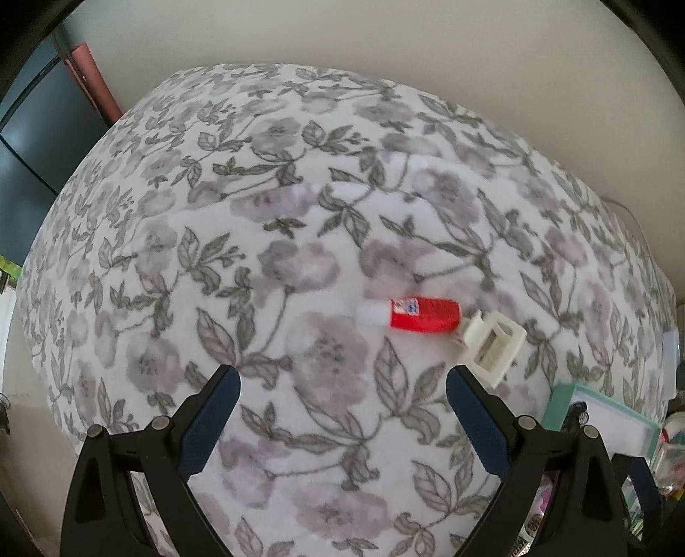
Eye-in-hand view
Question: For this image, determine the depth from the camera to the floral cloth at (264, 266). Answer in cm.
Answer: About 21.4cm from the camera.

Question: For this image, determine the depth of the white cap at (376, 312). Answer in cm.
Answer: About 18.6cm from the camera.

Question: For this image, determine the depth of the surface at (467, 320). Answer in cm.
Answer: About 17.2cm from the camera.

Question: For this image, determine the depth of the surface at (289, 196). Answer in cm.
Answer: About 22.0cm from the camera.

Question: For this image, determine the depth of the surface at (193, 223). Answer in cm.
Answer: About 22.1cm from the camera.

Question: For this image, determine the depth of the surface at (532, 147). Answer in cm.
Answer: About 25.5cm from the camera.

